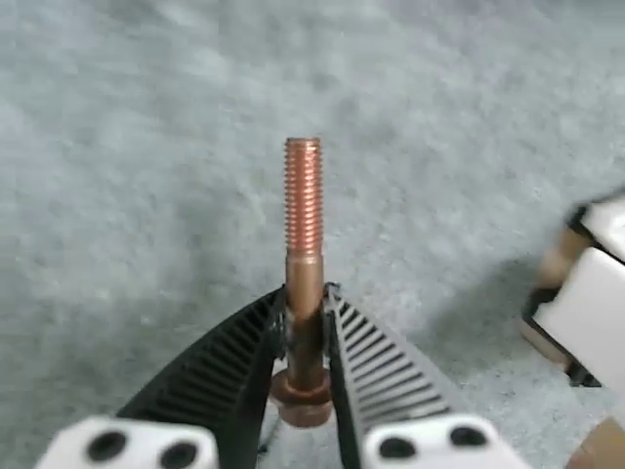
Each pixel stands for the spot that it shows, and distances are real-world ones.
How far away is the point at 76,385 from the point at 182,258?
0.095m

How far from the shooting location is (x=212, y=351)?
10.2 cm

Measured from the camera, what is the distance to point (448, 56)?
16.0 centimetres

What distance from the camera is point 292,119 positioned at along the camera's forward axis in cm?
16.6

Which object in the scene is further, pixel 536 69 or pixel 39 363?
pixel 39 363

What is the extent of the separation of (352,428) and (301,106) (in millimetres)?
118

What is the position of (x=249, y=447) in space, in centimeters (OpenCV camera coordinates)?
(-1.3, 4.4, 9.2)

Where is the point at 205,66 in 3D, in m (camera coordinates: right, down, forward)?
(-0.037, -0.059, 0.153)

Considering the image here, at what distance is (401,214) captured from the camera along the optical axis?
0.190 metres

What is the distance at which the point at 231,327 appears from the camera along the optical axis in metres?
0.110

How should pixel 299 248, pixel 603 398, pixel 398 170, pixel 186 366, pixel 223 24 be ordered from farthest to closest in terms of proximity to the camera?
pixel 603 398
pixel 398 170
pixel 223 24
pixel 299 248
pixel 186 366

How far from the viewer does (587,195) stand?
0.195 meters

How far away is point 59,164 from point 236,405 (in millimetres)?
127

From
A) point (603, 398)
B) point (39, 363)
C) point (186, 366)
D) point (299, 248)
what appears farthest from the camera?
point (603, 398)

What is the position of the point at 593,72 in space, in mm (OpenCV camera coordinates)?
(108, -62, 168)

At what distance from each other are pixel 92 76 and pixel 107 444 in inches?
4.94

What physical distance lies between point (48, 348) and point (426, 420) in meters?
0.196

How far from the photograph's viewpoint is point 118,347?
0.211 metres

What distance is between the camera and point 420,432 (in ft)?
0.237

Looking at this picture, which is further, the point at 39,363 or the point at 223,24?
the point at 39,363

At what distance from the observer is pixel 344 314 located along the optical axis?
0.114m

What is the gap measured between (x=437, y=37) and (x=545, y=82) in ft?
0.155

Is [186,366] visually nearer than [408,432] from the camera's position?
No
